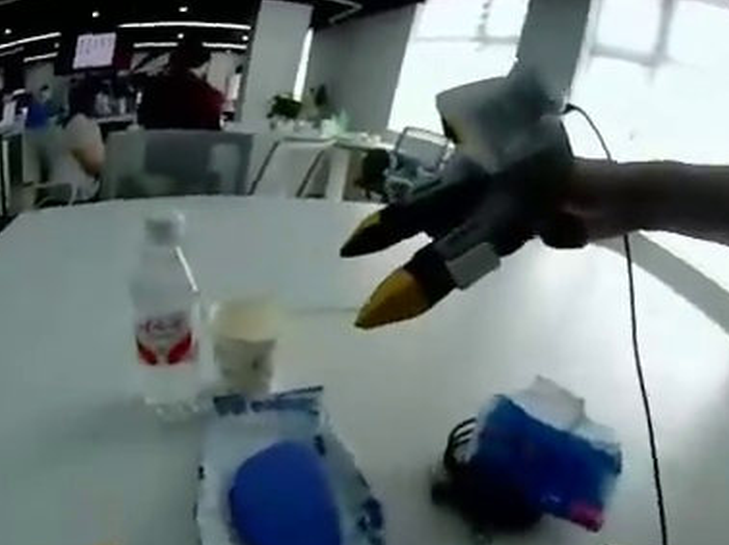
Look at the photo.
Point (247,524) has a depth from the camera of 8.8in.
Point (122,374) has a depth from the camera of 13.8in.
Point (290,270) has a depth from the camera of 23.4in.
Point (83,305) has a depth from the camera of 17.6in.
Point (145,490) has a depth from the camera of 9.5in.
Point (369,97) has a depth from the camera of 172.9in.
